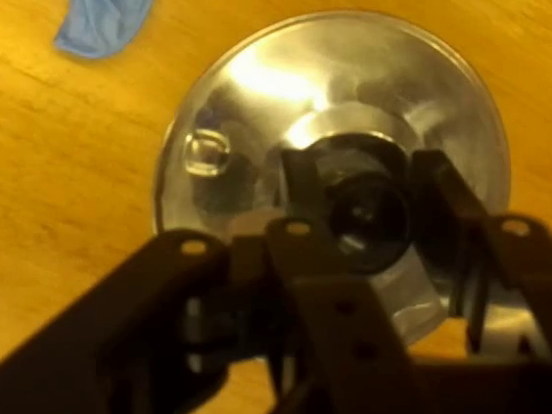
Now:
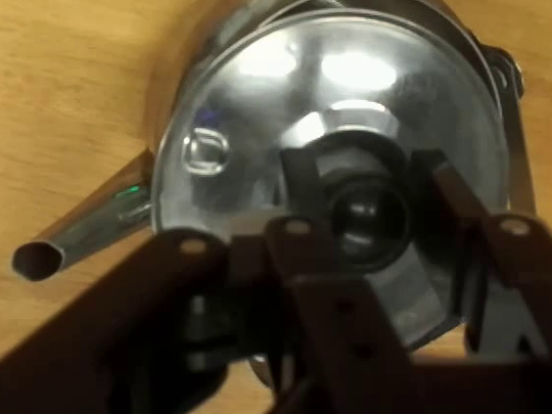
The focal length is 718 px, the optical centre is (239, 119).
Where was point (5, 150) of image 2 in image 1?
out of view
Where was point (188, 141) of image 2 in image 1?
moved
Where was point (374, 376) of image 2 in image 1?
on the gripper
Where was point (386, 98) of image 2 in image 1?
moved
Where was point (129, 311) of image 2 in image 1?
on the gripper
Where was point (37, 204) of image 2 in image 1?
out of view
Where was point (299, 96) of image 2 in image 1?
moved
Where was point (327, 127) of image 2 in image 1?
moved
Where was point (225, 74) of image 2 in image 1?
moved
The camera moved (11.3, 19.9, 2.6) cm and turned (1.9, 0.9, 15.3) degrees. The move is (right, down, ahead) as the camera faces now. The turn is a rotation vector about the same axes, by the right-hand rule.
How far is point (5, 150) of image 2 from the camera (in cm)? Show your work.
Same point in image 1: out of view, so can't triangulate
Depth by eye: about 26.1 cm
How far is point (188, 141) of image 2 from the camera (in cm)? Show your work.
Same point in image 1: it moved, so can't triangulate
Depth by eye: about 17.6 cm
